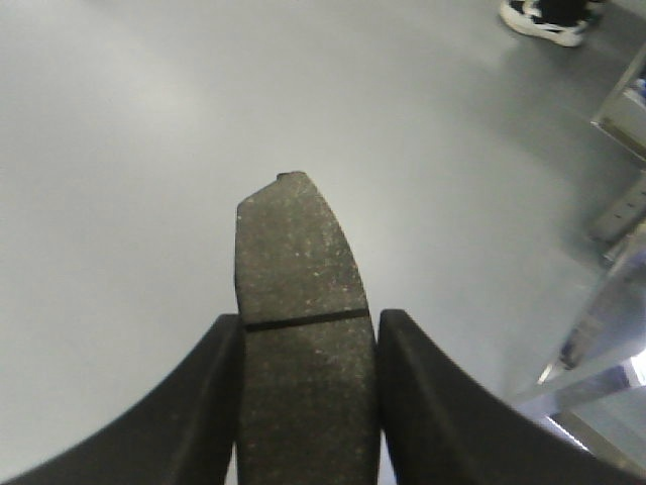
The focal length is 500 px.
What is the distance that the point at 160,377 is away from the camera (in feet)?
3.390

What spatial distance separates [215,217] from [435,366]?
1117 mm

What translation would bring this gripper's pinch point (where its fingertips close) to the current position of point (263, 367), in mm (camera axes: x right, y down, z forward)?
(-13, 15, 31)

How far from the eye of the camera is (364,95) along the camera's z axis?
1408mm

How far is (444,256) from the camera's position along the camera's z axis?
118.6cm

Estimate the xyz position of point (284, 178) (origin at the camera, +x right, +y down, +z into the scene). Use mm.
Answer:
(-8, -14, 178)

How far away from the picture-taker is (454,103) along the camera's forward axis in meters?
1.417

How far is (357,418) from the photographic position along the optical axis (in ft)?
0.484

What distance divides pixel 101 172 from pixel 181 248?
0.291 metres

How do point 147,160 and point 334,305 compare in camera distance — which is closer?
point 334,305

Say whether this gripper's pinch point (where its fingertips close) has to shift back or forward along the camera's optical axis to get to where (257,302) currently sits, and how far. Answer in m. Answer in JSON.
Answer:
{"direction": "forward", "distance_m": 0.038}

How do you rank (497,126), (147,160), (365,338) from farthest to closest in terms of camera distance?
1. (497,126)
2. (147,160)
3. (365,338)

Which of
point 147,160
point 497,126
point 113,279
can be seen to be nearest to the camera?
point 113,279

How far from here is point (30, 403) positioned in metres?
0.970

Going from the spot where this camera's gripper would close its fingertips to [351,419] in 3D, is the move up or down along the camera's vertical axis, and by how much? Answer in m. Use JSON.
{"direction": "down", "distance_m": 0.030}

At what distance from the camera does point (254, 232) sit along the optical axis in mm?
165

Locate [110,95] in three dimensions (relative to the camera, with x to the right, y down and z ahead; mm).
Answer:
(-523, -329, 1345)

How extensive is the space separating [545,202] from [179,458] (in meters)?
1.370

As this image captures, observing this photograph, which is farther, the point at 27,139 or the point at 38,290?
the point at 27,139

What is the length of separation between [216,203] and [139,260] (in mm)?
217

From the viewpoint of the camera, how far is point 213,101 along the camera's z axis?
4.451 ft

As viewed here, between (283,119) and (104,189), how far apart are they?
1.594 feet

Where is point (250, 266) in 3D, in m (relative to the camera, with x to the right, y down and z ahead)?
(-0.018, 0.015, 0.160)

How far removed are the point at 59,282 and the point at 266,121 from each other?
63.5cm

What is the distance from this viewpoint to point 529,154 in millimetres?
1356

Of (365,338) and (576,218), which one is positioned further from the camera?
(576,218)

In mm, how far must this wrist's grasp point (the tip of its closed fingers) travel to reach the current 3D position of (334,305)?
40
